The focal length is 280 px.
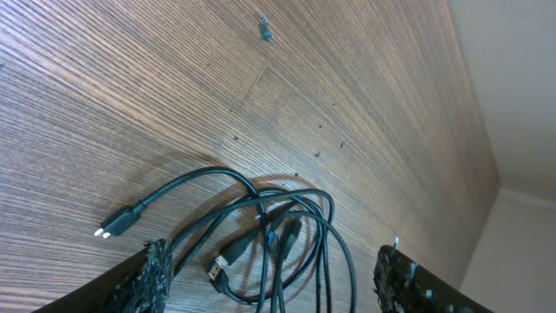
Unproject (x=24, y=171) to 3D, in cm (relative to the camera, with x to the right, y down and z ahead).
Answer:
(-14.5, 0.8, 15.9)

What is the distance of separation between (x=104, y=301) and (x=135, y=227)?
6.32 inches

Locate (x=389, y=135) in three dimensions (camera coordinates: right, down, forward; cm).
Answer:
(15.7, -3.1, 39.7)

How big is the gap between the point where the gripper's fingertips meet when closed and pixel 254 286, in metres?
0.226

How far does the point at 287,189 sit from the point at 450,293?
0.764 ft

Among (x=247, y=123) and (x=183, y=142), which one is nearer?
(x=183, y=142)

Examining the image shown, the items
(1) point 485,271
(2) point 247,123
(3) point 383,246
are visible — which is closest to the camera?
(2) point 247,123

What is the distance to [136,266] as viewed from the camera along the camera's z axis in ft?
0.240

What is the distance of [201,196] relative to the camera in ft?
0.766

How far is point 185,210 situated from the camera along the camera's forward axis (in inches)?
8.95

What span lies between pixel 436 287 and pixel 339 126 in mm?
270

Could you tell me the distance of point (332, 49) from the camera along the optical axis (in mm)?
291

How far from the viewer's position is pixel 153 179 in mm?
206

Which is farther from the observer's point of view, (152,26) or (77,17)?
(152,26)

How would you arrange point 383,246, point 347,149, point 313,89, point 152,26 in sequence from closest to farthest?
point 152,26 → point 313,89 → point 347,149 → point 383,246

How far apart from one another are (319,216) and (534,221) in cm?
84.7

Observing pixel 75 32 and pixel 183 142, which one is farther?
pixel 183 142

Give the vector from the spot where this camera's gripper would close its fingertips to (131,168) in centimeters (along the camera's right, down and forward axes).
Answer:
(-10.1, -2.6, 10.0)

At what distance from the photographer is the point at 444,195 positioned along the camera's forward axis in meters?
0.587

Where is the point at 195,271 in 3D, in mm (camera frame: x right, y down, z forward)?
(-73, 100, 245)

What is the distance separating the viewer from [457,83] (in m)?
0.505

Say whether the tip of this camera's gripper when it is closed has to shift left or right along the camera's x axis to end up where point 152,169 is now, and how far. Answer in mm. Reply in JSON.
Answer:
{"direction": "left", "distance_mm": 91}

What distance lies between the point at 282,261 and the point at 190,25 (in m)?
0.245

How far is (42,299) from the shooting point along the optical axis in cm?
17.8

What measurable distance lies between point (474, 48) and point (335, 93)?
0.341 metres

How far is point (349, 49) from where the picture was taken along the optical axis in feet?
1.008

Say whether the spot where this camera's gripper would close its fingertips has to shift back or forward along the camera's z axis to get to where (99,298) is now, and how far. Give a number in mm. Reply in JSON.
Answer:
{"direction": "back", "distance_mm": 37}
